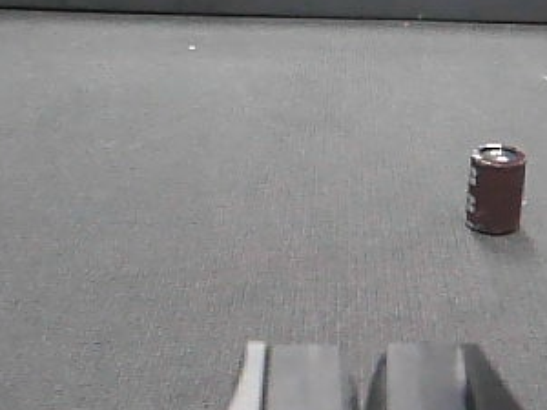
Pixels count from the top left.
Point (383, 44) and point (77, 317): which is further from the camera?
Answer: point (383, 44)
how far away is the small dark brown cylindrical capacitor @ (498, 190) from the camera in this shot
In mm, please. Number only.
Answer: 477
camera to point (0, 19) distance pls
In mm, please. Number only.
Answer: 907
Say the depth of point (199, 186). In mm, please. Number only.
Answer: 563
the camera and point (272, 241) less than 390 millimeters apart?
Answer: No.
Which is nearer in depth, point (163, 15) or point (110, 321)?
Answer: point (110, 321)
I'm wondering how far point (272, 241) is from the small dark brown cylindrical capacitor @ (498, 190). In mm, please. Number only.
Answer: 127
